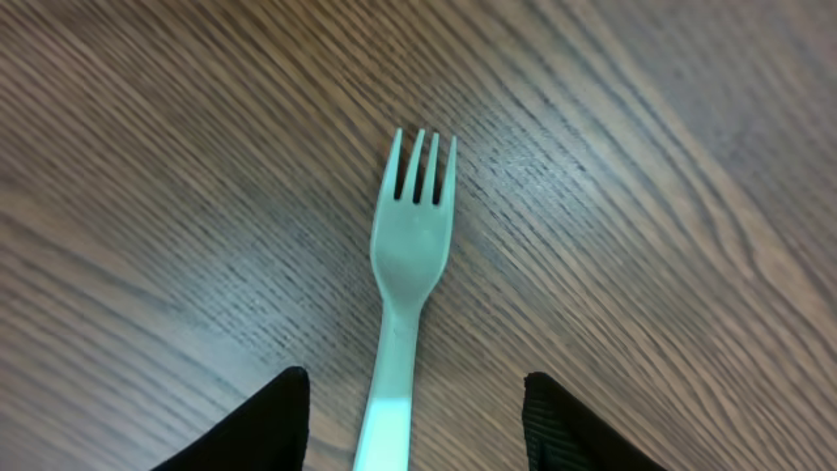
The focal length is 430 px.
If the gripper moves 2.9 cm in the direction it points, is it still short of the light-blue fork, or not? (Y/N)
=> Y
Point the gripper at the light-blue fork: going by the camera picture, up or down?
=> Up
